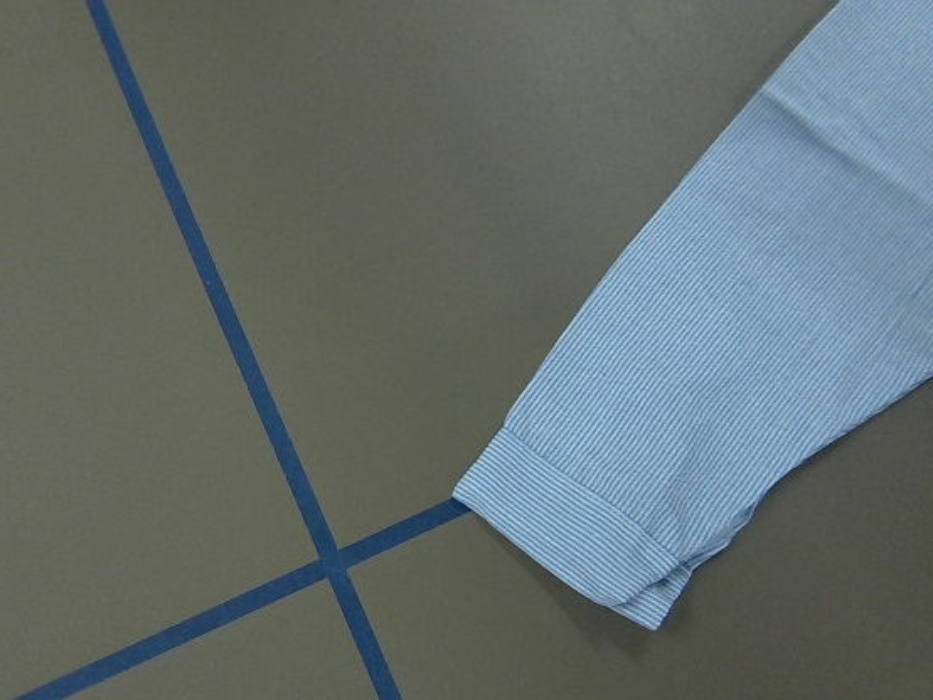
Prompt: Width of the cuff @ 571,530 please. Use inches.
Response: 1.7 inches

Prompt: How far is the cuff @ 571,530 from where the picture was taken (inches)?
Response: 14.9 inches

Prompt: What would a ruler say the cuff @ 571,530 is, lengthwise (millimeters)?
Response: 113 millimeters

